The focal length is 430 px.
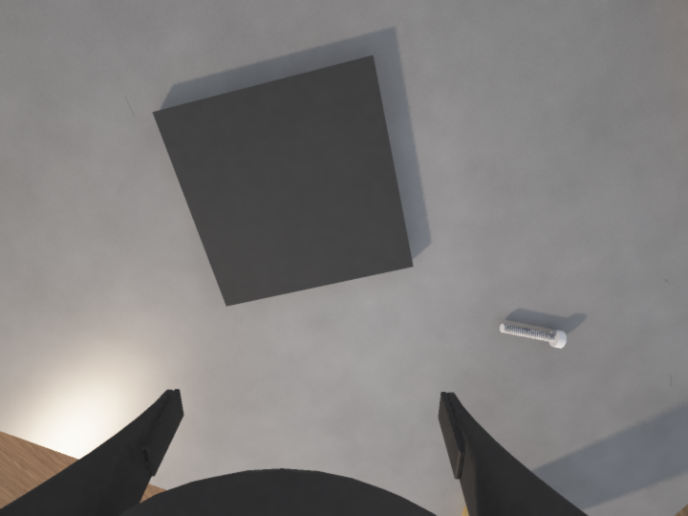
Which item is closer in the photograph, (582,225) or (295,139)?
(295,139)

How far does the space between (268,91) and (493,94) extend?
10.1 centimetres

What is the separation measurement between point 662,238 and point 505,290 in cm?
8.2

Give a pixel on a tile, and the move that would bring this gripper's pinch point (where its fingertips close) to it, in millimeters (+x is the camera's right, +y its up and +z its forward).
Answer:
[290, 182], offset (-14, 82, 65)

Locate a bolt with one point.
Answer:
[551,336]

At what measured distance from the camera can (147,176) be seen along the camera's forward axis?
8.26 inches

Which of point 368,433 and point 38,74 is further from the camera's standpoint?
point 368,433

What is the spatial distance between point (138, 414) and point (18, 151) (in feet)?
0.526

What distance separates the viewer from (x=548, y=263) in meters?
0.226

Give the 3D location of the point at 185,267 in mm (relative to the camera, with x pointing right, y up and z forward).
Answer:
(-83, -5, 228)

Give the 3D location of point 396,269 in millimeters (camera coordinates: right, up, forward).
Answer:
(26, -6, 220)

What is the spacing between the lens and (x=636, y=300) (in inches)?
9.23

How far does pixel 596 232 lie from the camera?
0.722 feet

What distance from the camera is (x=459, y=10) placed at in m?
0.183

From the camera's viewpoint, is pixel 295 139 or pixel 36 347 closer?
pixel 295 139

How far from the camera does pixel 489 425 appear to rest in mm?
267

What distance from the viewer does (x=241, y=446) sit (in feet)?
0.899

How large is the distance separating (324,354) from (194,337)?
0.074 metres

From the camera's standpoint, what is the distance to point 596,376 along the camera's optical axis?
0.253 metres
